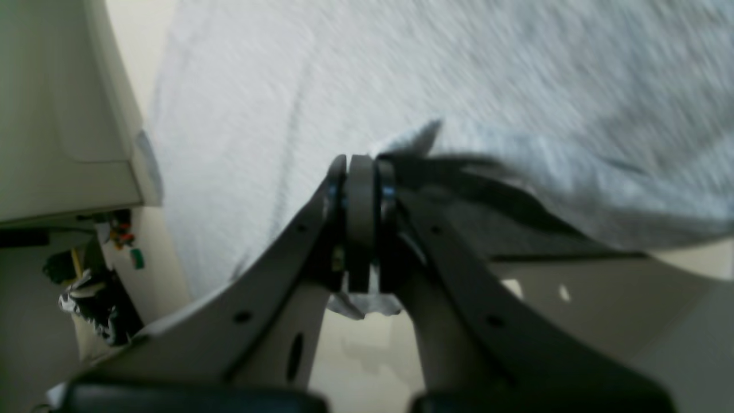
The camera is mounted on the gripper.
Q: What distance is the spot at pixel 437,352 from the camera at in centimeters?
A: 7.1
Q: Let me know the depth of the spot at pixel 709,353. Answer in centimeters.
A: 12.8
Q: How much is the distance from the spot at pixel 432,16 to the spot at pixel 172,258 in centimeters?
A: 59.5
